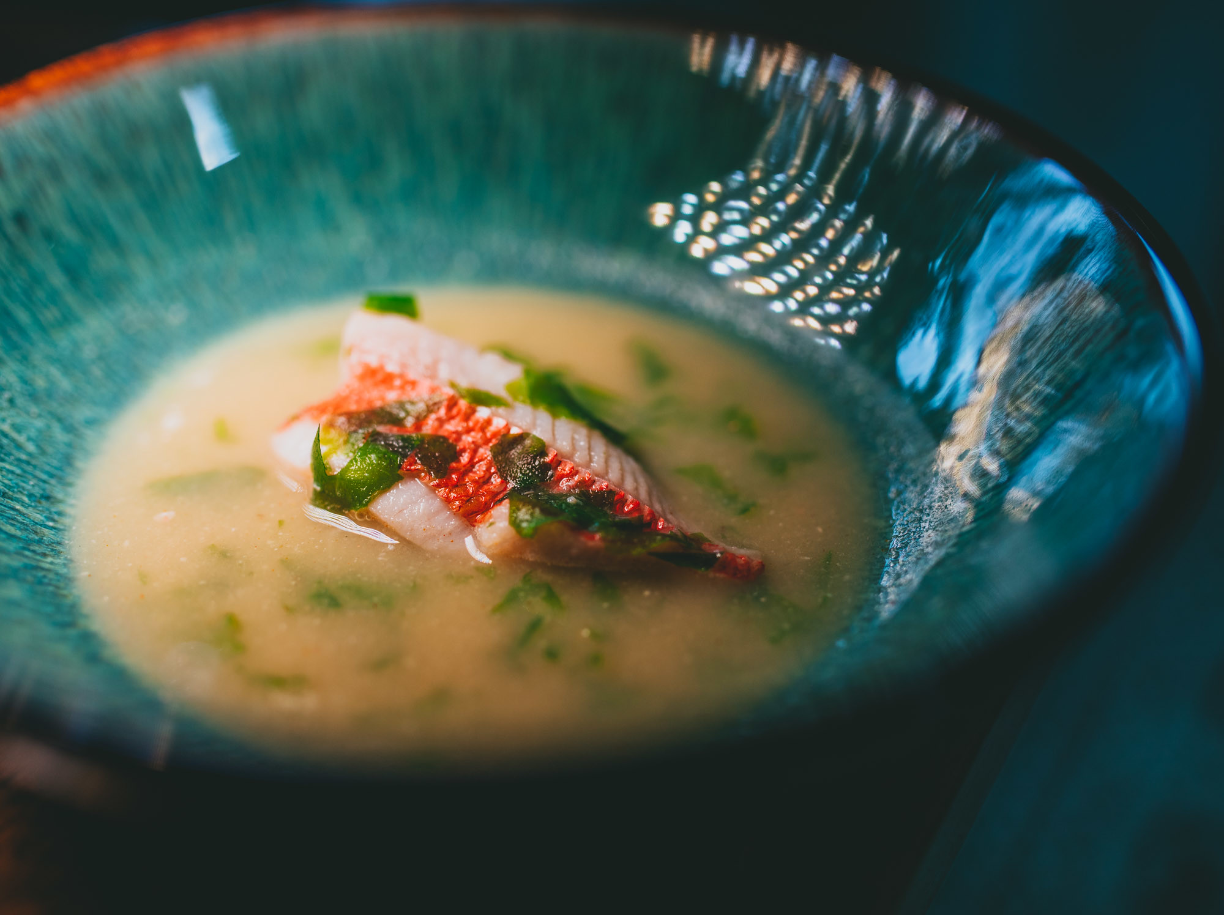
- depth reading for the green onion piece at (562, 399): 203 millimeters
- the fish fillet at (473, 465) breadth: 28 millimeters
